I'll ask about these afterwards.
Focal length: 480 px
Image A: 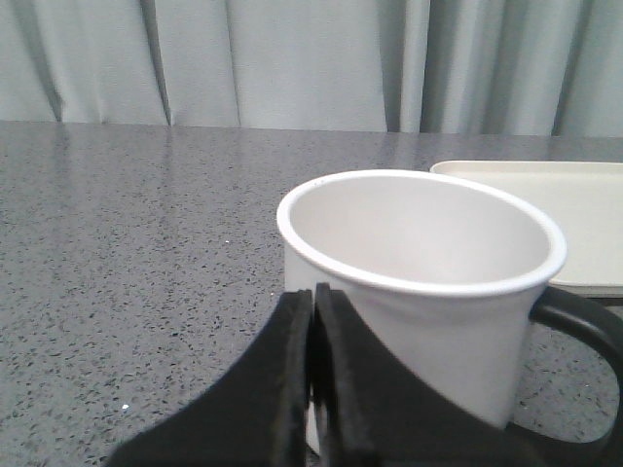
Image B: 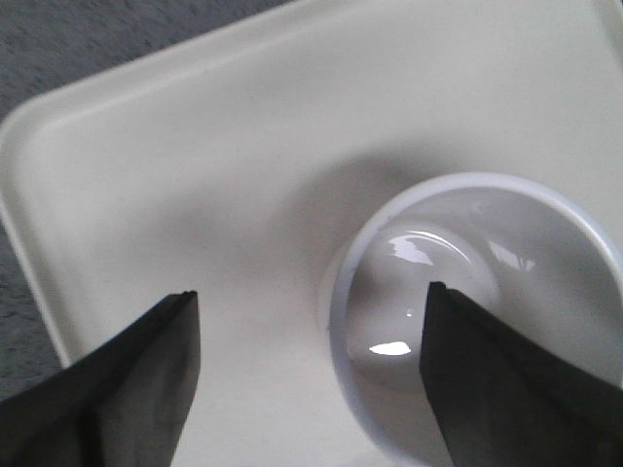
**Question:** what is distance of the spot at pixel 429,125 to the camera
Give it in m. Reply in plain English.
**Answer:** About 0.233 m.

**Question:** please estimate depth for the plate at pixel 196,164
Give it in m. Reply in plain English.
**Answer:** That's 0.221 m.

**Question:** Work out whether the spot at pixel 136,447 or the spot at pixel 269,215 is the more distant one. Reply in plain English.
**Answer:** I think the spot at pixel 269,215.

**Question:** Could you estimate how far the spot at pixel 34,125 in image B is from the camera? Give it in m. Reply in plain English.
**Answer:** Estimated at 0.212 m.

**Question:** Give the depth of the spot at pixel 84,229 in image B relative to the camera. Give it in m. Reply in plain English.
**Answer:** Close to 0.215 m.

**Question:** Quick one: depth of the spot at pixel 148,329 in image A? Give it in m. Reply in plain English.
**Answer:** Its depth is about 0.236 m.

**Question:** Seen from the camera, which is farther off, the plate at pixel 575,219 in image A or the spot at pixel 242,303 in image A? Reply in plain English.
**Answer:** The plate at pixel 575,219 in image A.

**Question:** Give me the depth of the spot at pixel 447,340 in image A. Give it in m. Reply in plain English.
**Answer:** The camera is 0.130 m from the spot at pixel 447,340 in image A.

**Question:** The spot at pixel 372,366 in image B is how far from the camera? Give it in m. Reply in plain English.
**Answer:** 0.219 m or so.

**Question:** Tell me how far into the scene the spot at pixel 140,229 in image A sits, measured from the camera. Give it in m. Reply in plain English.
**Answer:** 0.335 m, roughly.

